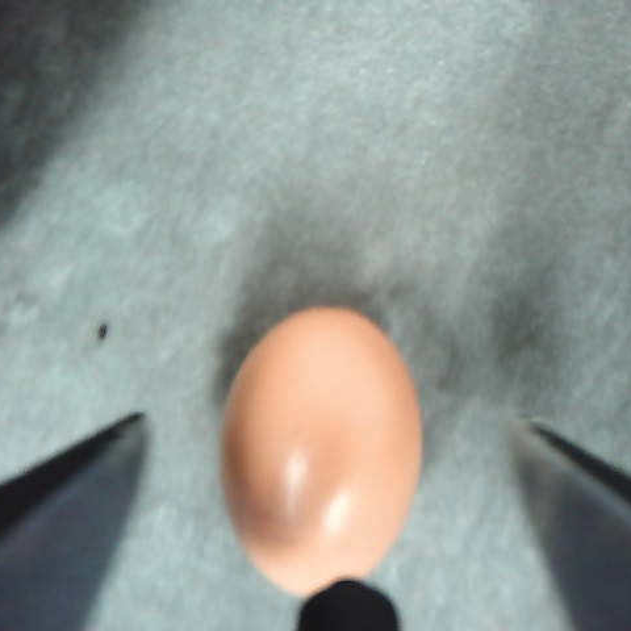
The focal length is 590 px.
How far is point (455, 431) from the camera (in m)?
0.146
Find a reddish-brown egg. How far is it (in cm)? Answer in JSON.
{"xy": [320, 448], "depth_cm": 11.4}
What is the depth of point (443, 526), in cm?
14.7
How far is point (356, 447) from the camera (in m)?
0.114
